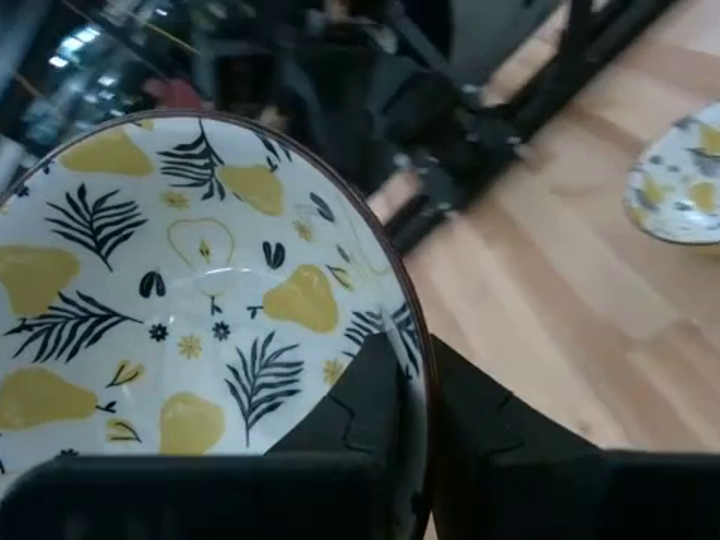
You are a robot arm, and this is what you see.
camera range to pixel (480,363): 45.4 cm
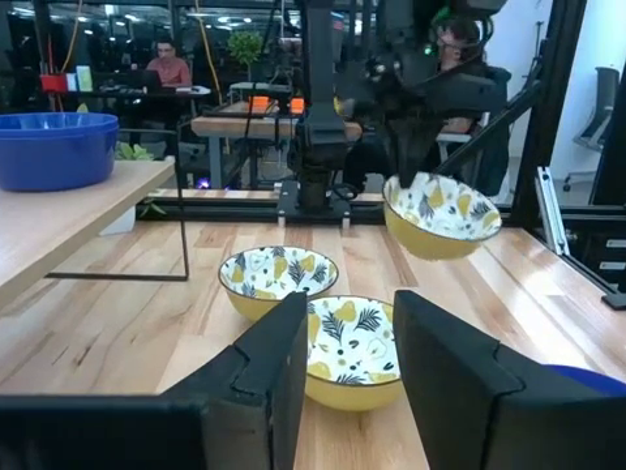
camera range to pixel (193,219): 73.5 cm
